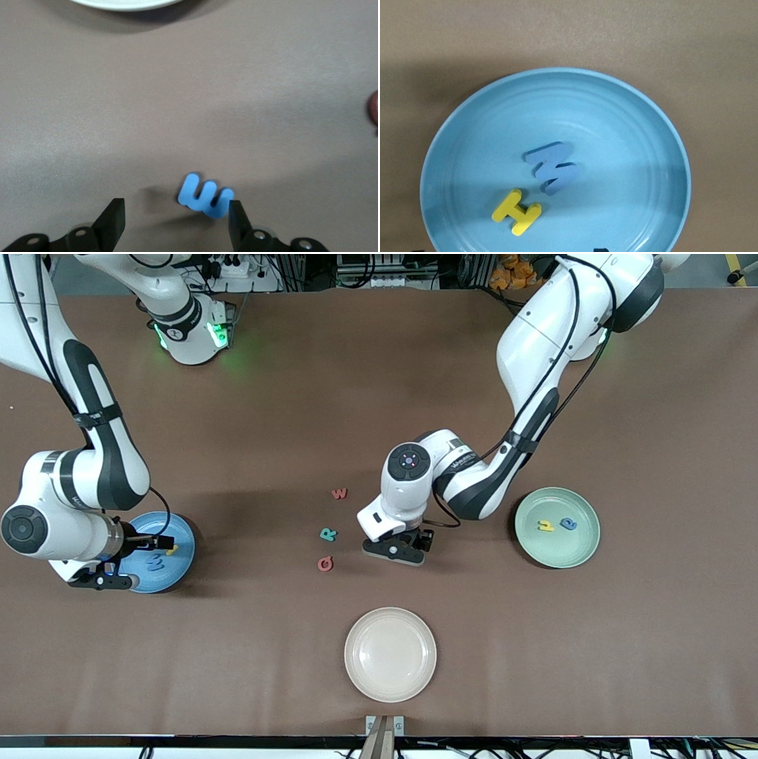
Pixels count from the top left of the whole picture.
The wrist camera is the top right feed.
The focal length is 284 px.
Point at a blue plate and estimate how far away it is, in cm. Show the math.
Pixel: (462, 149)
Endpoints: (436, 251), (672, 125)
Apparent size = √((672 − 436)² + (251 − 125)²) = 268 px
Real size ≈ 19.4 cm
Distance from the camera = focal length × real size ÷ apparent size = 284 × 19.4 ÷ 268 = 20.6 cm
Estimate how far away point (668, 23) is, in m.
0.194
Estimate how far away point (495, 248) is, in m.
0.239
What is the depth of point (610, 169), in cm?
22.1
